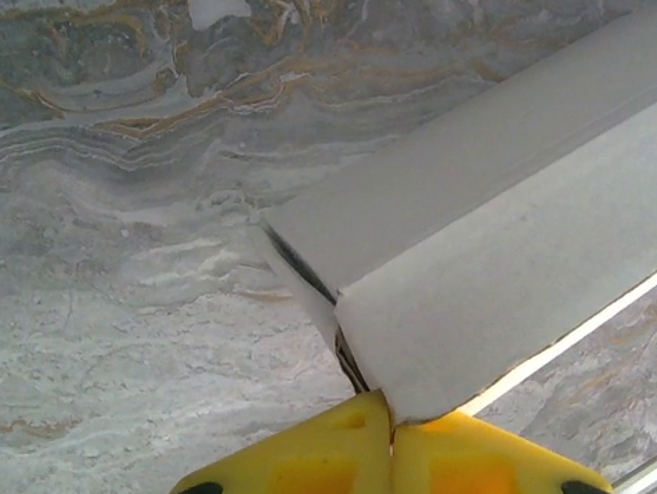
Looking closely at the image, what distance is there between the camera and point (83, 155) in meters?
0.197

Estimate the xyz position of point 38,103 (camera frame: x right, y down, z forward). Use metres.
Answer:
(-0.098, -0.049, 0.190)

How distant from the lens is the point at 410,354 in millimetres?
95

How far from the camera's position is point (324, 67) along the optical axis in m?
0.210

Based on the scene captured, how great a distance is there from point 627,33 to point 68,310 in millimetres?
242

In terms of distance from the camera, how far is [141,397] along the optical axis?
0.219 m

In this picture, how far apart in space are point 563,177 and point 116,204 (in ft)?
0.507

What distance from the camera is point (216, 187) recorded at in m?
0.210

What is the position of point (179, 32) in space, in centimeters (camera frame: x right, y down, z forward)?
(-5.3, -7.7, 19.6)

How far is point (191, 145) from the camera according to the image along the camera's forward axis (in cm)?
20.5

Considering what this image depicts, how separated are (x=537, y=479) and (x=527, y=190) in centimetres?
7.0

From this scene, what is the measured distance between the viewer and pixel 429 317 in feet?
0.326

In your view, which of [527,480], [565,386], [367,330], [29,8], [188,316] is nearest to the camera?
[527,480]

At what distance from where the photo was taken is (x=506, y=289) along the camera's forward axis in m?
0.101

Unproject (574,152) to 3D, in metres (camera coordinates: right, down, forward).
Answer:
(0.058, -0.022, 0.121)

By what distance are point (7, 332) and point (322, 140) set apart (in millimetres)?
133

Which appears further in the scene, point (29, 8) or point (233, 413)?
point (233, 413)

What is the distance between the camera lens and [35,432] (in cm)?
21.2

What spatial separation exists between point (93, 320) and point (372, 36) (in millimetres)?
151

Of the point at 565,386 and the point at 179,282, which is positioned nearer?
the point at 179,282

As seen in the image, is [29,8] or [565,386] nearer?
[29,8]

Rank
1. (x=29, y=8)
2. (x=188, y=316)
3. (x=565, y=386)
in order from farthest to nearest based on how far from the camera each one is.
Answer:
(x=565, y=386) → (x=188, y=316) → (x=29, y=8)

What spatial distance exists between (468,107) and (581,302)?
0.133m
